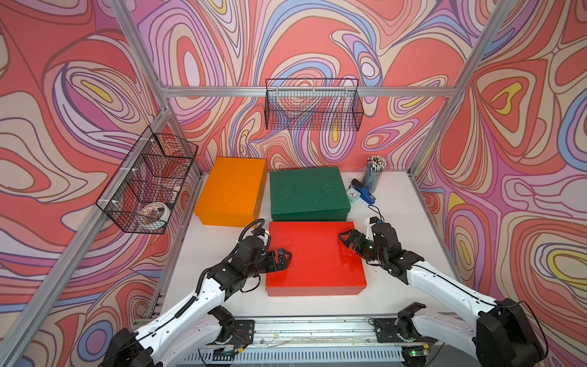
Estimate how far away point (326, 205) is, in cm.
94.7
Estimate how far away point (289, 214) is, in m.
0.93
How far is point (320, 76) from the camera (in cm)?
89.8
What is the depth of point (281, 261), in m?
0.71
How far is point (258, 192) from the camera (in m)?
0.99
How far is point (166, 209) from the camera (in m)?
0.73
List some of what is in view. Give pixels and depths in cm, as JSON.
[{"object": "clear cup of pencils", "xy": [376, 164], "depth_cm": 100.7}, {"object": "patterned bowl in basket", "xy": [153, 216], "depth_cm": 70.6}]
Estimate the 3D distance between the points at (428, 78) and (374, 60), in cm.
24.4
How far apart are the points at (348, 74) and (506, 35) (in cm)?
49.3
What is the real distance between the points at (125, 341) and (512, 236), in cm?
102.6
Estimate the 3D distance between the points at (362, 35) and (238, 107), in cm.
56.0
